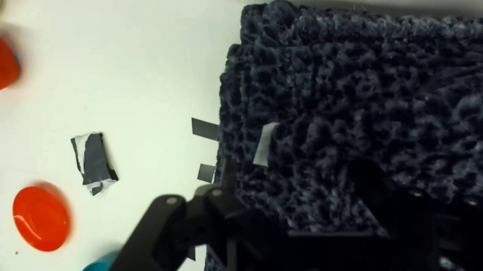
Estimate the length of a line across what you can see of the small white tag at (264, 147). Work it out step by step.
True size ≈ 2.7 cm
Opposite edges: (260, 165), (271, 122)
Size in the image = √((271 − 260)² + (165 − 122)²) = 44 px
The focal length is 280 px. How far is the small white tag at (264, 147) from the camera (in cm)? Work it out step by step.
Depth = focal length × true size ÷ size in the image = 280 × 2.7 ÷ 44 = 17.2 cm
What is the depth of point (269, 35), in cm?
16.2
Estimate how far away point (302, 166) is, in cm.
16.3
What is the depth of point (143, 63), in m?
0.320
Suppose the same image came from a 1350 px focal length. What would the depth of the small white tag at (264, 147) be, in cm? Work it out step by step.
Depth = focal length × true size ÷ size in the image = 1350 × 2.7 ÷ 44 = 82.8 cm
